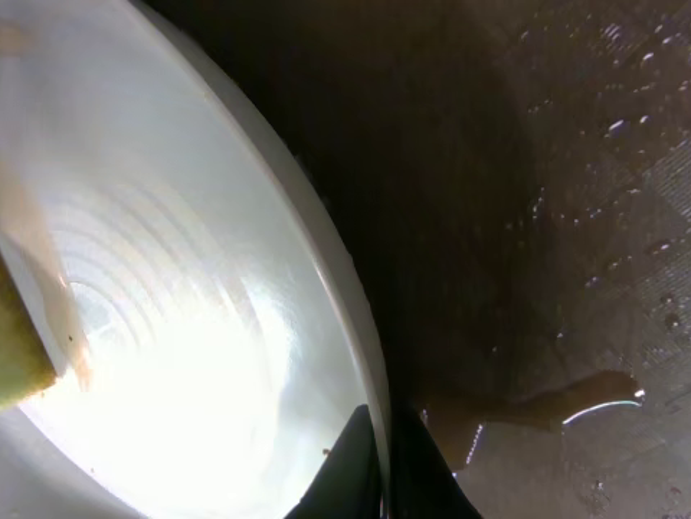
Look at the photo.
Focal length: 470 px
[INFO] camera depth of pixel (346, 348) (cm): 9.7
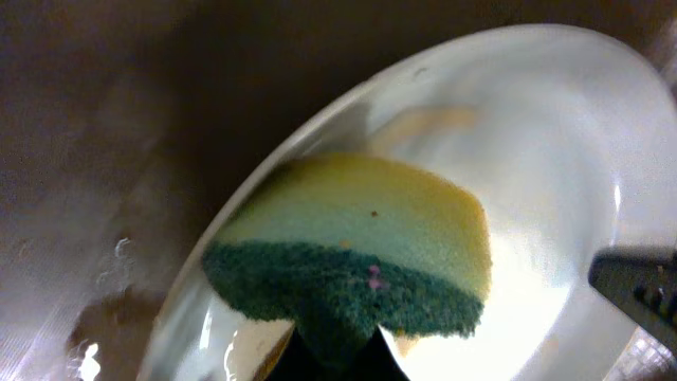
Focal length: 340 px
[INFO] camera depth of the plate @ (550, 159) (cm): 11.8
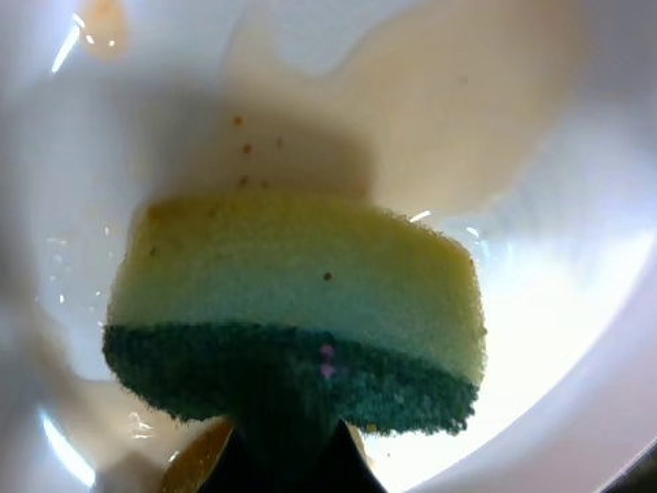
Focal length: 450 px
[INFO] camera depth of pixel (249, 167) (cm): 7.5
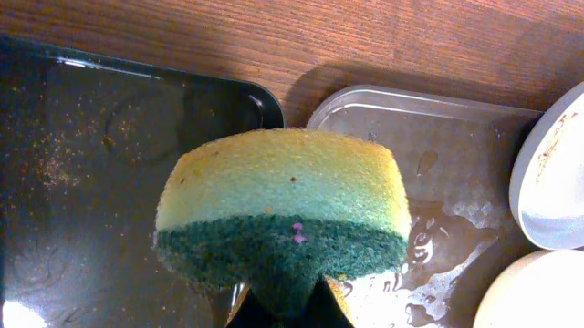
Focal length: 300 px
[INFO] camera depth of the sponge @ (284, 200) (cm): 6.2
